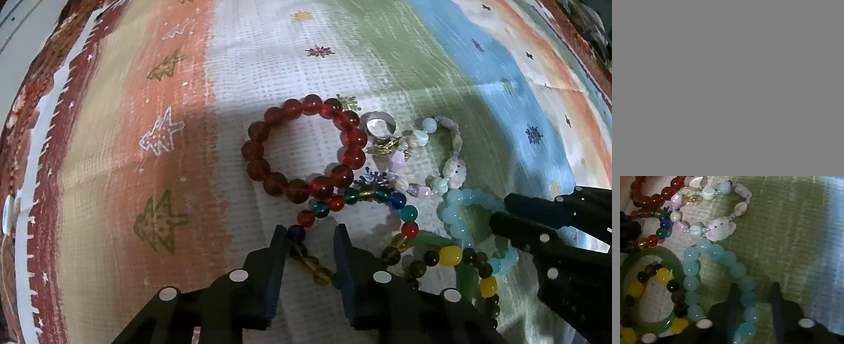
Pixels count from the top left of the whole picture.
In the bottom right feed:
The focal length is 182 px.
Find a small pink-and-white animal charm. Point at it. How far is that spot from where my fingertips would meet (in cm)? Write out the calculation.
Where the fingertips would meet: pixel (757, 295), depth ≈ 12.9 cm
Small pink-and-white animal charm: pixel (720, 229), depth ≈ 13.8 cm
Forward = object depth − fingertip depth = 13.8 − 12.9 = 0.9 cm
Right of the fingertips ≈ -2.9 cm
Down from the fingertips ≈ -4.9 cm
Distance = √(forward² + right² + down²) = √(0.9² + (-2.9)² + (-4.9)²) = 5.8 cm
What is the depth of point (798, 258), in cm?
12.7
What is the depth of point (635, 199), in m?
0.16
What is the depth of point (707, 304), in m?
0.12
